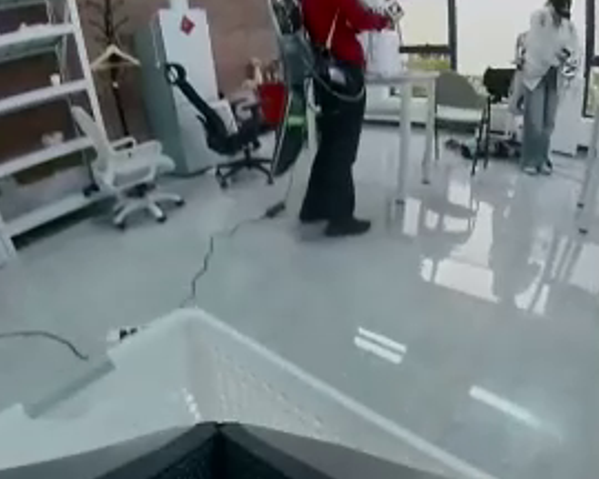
| pixel <373, 209> depth from viewpoint | 2.17 metres. |
| further back: pixel <72, 87> or pixel <89, 324> | Pixel <72, 87>. |
| range to pixel <34, 127> | 2.26 metres. |
| depth reading for pixel <402, 293> | 1.40 metres. |
| pixel <484, 196> camera range | 2.33 metres. |
| camera-to-pixel <183, 58> distance | 2.72 metres. |
